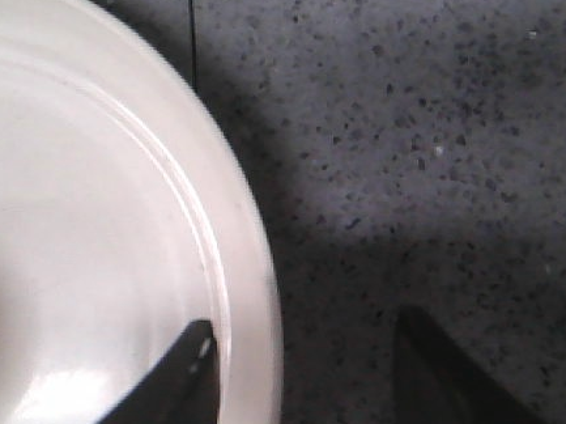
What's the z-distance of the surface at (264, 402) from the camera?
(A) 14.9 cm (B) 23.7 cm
(A)
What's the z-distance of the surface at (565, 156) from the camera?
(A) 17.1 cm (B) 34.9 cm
(A)
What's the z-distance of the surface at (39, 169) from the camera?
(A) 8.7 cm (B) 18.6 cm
(B)
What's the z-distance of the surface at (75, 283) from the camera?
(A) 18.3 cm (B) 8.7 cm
(A)
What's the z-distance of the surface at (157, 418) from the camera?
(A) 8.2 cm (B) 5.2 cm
(A)
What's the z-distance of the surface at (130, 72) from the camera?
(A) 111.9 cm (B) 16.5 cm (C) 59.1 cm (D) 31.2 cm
(B)
